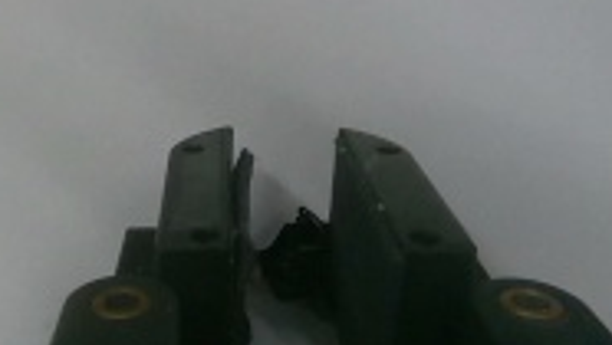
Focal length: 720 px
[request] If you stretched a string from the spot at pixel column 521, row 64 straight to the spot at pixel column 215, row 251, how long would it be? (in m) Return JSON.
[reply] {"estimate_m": 0.083}
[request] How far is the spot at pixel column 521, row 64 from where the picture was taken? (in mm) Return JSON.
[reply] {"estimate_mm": 134}
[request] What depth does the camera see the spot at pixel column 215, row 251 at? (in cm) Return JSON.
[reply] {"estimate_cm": 7.2}
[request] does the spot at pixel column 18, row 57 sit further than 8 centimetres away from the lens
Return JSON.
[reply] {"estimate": true}
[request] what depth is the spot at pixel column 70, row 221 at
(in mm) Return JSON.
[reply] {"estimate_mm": 111}
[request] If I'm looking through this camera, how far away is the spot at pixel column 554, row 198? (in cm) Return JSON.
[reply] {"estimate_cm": 12.3}
